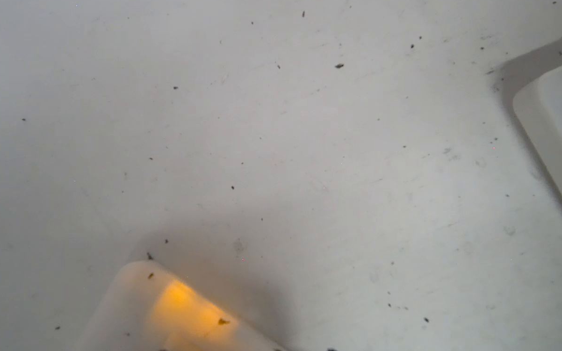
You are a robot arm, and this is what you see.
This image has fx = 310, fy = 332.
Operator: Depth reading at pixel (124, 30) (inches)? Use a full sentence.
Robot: Seen from the camera, pixel (124, 30) lies at a depth of 5.2 inches.
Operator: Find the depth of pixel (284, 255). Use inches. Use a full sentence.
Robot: The distance from the camera to pixel (284, 255) is 4.7 inches.
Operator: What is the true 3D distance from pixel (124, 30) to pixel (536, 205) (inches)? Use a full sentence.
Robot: The 3D distance between pixel (124, 30) and pixel (536, 205) comes to 7.0 inches.
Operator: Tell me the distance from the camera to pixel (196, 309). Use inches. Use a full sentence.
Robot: By my estimate, pixel (196, 309) is 3.9 inches from the camera.
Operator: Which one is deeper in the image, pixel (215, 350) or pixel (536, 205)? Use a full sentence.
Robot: Between pixel (536, 205) and pixel (215, 350), the greater distance from the camera belongs to pixel (536, 205).
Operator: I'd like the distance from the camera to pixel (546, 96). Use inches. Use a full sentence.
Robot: The range from the camera to pixel (546, 96) is 5.0 inches.
